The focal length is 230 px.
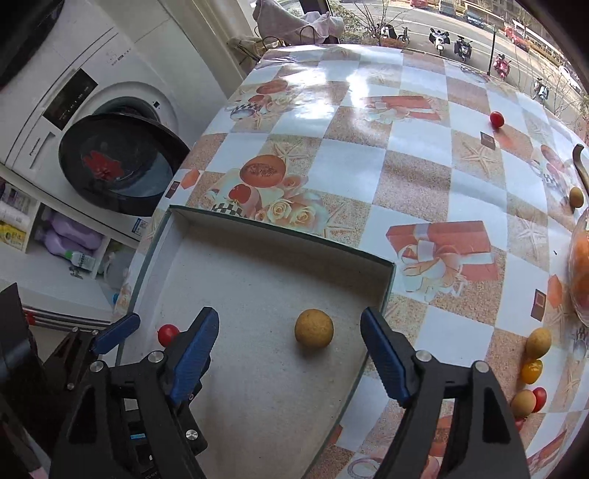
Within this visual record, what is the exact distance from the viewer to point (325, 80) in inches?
9.78

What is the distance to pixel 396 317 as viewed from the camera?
0.145m

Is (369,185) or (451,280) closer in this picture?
(451,280)

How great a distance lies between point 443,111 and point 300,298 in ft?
0.864

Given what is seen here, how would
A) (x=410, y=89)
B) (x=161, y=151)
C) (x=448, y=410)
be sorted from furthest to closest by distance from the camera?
1. (x=161, y=151)
2. (x=410, y=89)
3. (x=448, y=410)

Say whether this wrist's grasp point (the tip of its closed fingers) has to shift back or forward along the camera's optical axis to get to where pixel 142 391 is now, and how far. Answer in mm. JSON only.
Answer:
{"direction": "back", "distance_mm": 77}

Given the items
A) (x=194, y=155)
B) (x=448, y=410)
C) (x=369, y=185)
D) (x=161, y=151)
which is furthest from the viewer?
(x=161, y=151)

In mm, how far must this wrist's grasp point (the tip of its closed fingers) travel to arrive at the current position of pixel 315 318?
23

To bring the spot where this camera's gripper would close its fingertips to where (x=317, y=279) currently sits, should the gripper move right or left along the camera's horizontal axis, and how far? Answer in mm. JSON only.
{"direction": "right", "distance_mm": 21}

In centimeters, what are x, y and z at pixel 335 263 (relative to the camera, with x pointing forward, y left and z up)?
(16.5, -3.4, -0.8)

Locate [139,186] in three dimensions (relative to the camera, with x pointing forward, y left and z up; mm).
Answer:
(681, 553, 243)

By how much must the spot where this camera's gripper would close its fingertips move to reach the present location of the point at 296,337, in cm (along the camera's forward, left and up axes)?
(1.9, -0.4, -2.2)

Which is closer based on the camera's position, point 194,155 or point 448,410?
point 448,410

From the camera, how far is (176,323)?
196 millimetres

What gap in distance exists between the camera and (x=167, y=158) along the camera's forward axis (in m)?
0.482

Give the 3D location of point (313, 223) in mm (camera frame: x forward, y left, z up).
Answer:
(188, -21, 24)

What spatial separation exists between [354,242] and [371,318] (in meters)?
0.082

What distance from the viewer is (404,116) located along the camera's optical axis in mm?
192

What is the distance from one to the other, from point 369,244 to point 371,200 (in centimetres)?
3.9

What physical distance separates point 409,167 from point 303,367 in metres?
0.192

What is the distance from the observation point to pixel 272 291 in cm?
17.7

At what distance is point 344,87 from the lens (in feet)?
0.765

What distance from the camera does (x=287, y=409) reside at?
0.142 metres

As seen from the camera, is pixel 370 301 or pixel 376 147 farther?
pixel 376 147

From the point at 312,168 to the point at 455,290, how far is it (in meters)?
0.165

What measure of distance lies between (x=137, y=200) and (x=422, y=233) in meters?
0.847

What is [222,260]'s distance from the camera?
0.660ft
